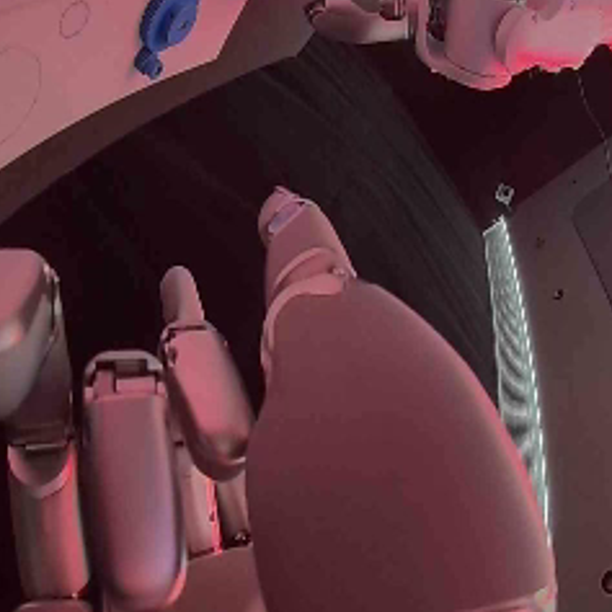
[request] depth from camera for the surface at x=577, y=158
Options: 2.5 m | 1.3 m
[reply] 2.5 m
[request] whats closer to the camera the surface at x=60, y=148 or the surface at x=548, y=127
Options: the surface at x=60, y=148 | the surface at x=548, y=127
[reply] the surface at x=60, y=148
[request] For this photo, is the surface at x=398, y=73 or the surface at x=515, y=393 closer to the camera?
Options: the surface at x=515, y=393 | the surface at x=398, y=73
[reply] the surface at x=515, y=393
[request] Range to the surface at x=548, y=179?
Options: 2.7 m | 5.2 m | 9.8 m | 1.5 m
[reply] 2.7 m
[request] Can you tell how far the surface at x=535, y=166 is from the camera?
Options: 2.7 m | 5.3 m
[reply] 2.7 m
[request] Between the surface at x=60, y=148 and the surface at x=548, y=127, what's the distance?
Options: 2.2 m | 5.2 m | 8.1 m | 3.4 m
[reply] 3.4 m
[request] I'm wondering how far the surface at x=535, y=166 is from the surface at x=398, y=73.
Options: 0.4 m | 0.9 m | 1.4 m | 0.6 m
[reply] 1.4 m
